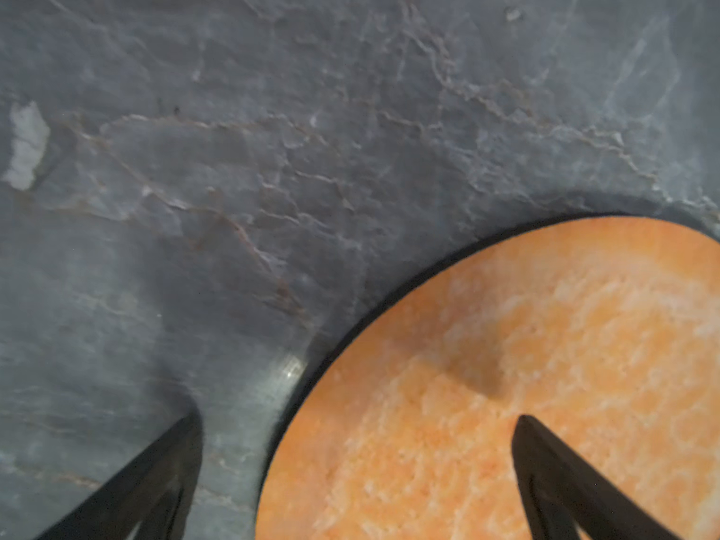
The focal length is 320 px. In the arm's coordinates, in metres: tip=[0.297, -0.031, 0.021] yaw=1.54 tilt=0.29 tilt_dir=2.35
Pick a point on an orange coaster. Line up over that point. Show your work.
Orange coaster: pixel (601, 326)
Going straight down, the gripper lands at: (344, 427)
Error right in the image ≈ 0.083 m
Error up in the image ≈ 0.027 m
Image right, in the arm's axes = (cos(yaw), sin(yaw)) = (cos(1.54), sin(1.54)) = (0.031, 1.000)
Image up, in the arm's axes = (-sin(yaw), cos(yaw)) = (-1.000, 0.031)
Move = error right * image right + error up * image up = 0.083 * (0.031, 1.000) + 0.027 * (-1.000, 0.031) = (-0.024, 0.084) m
Target = tip + move = (0.297, -0.031) + (-0.024, 0.084) = (0.273, 0.053) m
Distance to move = sqrt((-0.024)^2 + 0.084^2) = 0.087 m
Already lined up (within 0.02 m)? 0.087 >= 0.02, so no
